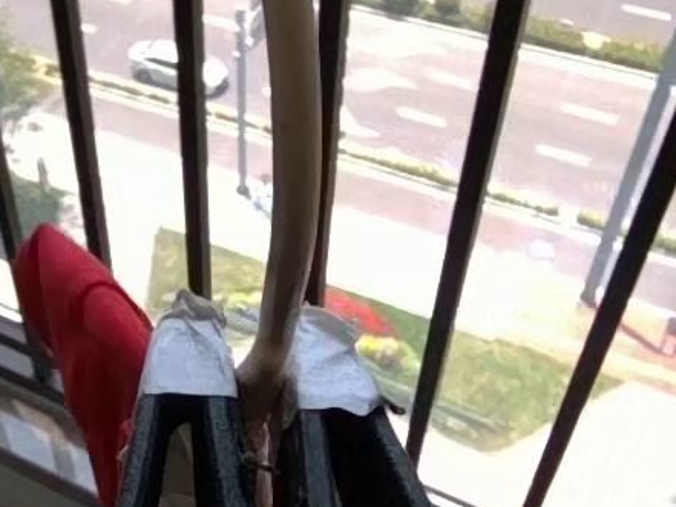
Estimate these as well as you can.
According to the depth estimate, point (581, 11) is 70.5 centimetres from the camera.
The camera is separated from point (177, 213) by 100.8 centimetres.
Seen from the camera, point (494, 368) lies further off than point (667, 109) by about 21.9 centimetres.
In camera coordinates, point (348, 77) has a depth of 81.0 centimetres.
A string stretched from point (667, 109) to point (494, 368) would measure 30.5 centimetres.
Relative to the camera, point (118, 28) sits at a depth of 89.3 centimetres.
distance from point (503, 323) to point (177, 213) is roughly 33.9 centimetres
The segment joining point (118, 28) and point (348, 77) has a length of 22.6 centimetres.
